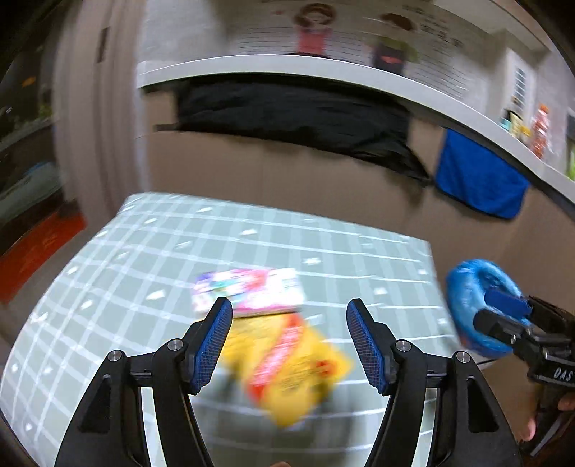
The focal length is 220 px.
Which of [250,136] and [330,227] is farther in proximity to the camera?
[250,136]

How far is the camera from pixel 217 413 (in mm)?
142

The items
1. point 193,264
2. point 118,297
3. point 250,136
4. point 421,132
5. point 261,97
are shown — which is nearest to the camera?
point 118,297

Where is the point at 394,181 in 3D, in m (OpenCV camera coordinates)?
(0.273, -0.160, 0.510)

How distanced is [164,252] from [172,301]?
3.64 inches

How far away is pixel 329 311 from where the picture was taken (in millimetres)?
250

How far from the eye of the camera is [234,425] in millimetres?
136

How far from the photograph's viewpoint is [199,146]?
61.2 cm

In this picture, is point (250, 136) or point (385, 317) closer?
point (385, 317)

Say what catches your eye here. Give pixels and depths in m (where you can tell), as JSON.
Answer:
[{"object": "blue towel", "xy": [478, 180]}, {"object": "black cloth", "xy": [295, 111], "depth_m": 0.473}, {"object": "white shelf", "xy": [323, 68], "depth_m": 0.388}]

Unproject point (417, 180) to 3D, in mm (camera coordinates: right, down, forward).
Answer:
(320, -155, 467)

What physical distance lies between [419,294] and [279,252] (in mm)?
220

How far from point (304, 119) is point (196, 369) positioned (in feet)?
1.780

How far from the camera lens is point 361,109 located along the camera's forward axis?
1.427ft

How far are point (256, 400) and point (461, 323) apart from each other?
393 millimetres

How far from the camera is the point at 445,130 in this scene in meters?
0.389

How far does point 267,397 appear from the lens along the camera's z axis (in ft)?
0.529

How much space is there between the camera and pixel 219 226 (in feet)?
1.153
